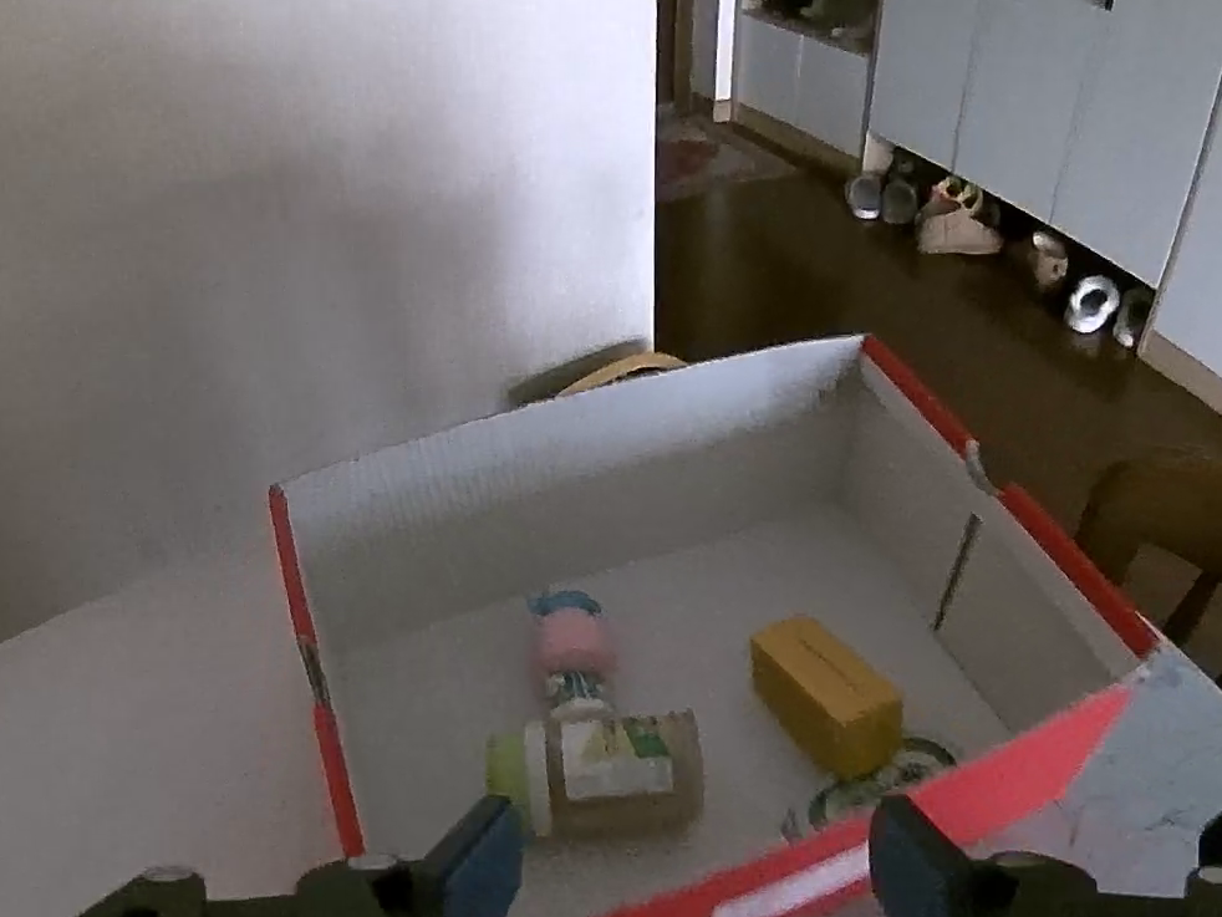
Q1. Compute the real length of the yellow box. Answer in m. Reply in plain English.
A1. 0.078 m.

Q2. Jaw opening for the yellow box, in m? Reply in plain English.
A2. 0.045 m or so.

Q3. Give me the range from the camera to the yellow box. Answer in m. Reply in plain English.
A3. Close to 0.361 m.

